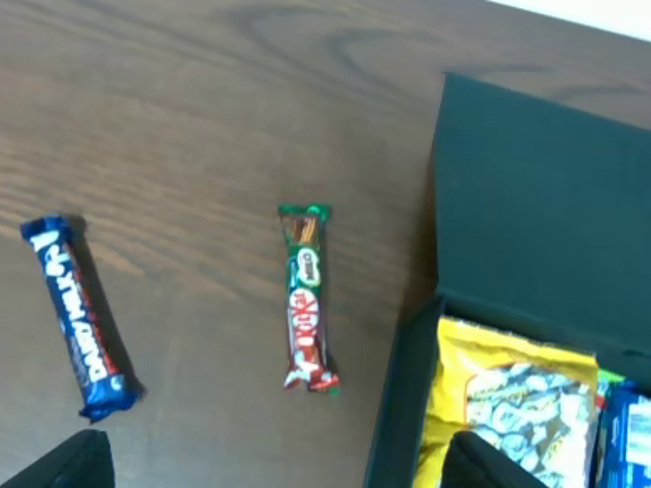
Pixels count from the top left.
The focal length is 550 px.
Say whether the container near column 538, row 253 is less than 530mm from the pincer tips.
yes

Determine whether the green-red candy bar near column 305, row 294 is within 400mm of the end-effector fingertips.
yes

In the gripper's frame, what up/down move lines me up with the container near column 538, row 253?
down: 79mm

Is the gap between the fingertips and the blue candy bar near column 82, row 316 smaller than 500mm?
yes

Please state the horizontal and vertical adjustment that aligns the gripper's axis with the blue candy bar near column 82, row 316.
left: 122mm and down: 109mm

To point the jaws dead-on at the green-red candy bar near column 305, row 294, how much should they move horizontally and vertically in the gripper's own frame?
right: 21mm and down: 106mm

